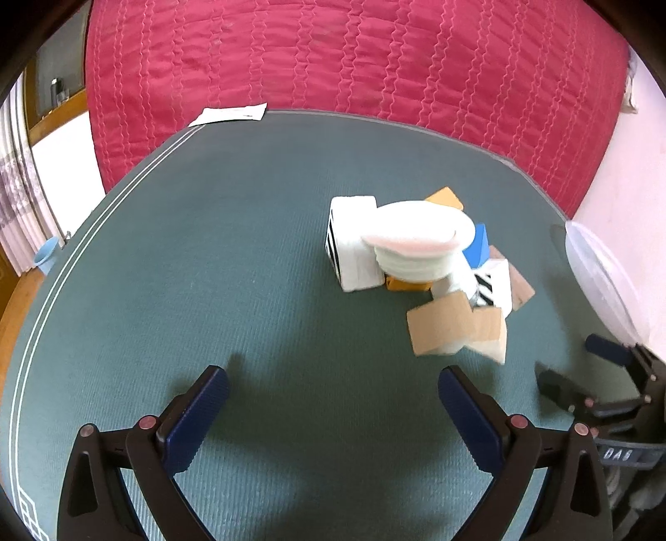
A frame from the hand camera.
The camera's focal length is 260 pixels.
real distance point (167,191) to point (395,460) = 29.7 centimeters.
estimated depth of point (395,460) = 10.2 centimeters.
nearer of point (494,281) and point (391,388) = Point (391,388).
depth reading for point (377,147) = 33.2 centimeters.
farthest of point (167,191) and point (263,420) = Point (167,191).
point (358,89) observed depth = 43.5 centimeters.
